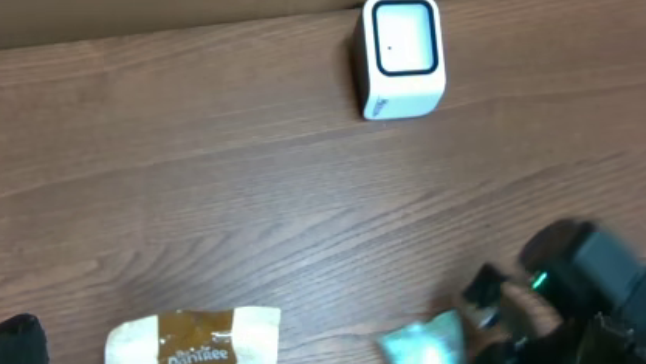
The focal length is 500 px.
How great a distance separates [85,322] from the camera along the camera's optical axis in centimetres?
47.4

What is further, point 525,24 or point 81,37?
point 525,24

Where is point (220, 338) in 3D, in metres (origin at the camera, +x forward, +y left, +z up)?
(0.471, 0.096, -0.146)

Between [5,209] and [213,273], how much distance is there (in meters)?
0.218

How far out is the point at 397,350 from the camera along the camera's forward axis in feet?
1.658

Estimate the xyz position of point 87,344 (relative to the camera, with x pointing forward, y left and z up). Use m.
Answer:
(0.469, 0.222, -0.153)

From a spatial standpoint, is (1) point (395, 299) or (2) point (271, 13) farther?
(2) point (271, 13)

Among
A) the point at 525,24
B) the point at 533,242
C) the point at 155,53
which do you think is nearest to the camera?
the point at 533,242

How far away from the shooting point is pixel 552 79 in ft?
2.196

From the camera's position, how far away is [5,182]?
0.501 metres

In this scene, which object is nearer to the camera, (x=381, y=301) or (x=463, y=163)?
(x=381, y=301)

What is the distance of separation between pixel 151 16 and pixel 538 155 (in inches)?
19.51

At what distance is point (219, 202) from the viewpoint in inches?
21.09

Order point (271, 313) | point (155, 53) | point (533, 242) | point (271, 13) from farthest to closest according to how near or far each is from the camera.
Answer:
point (271, 13)
point (155, 53)
point (271, 313)
point (533, 242)

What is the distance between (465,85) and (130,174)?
0.417 meters

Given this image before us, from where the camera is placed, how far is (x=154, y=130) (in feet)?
1.798

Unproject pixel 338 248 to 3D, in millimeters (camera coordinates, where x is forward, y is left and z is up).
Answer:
(543, -16, -71)

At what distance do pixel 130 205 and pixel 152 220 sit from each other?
0.092ft

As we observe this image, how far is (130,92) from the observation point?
21.91 inches

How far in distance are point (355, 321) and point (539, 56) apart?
0.434 m

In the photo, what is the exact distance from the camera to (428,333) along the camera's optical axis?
0.516m

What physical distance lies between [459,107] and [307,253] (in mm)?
268

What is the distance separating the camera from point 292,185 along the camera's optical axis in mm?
557
